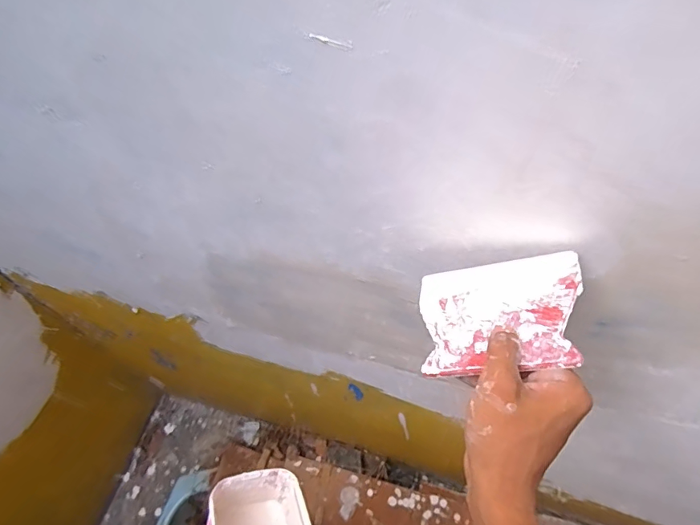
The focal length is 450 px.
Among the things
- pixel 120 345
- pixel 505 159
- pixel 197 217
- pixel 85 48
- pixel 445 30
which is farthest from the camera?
pixel 120 345

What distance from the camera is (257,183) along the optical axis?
42.2cm

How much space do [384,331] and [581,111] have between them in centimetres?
41.1

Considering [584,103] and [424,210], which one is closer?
[584,103]

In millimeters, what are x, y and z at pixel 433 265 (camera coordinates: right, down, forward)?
(82, 3, 438)

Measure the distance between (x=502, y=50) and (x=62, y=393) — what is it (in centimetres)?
120.1

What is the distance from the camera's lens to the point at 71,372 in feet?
3.54

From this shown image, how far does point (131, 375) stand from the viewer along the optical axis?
1.24 meters

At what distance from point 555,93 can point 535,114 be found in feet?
0.06

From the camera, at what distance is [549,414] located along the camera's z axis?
10.70 inches

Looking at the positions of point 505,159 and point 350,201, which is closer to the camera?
point 505,159

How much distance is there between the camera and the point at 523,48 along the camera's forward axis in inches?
9.63

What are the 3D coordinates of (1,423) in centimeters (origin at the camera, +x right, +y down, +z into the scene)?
(-73.3, 33.8, 94.6)

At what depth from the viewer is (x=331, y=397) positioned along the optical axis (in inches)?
47.68

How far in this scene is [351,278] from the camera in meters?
0.52

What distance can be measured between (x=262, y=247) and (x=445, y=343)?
256mm

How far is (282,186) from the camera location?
0.41 metres

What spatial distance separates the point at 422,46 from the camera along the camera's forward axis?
0.26 meters

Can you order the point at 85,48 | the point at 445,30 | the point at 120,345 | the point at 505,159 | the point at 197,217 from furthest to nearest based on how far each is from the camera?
the point at 120,345, the point at 197,217, the point at 85,48, the point at 505,159, the point at 445,30

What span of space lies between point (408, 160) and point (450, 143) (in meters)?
0.04

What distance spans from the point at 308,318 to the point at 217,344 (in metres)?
0.30

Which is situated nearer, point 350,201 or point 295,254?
point 350,201

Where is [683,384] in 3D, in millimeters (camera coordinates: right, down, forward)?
(360, 132, 486)
